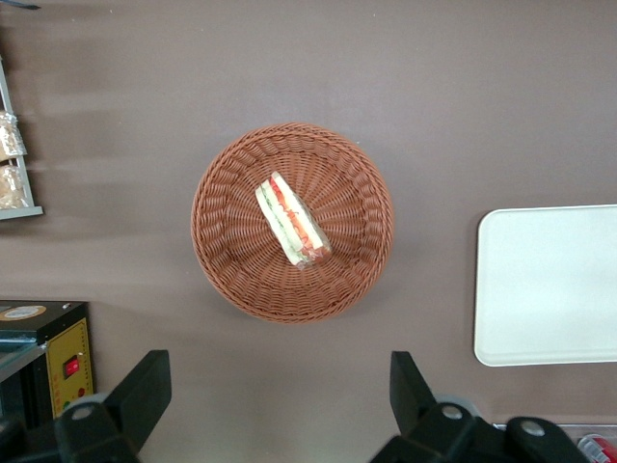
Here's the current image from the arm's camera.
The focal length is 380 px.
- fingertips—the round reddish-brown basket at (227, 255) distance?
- About 43.8 cm.
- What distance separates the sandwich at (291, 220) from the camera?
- About 49.3 cm.
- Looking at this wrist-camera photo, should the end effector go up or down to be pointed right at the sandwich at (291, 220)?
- Up.
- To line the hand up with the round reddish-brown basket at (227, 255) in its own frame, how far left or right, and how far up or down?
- Left by 11.7 cm, down by 4.6 cm.
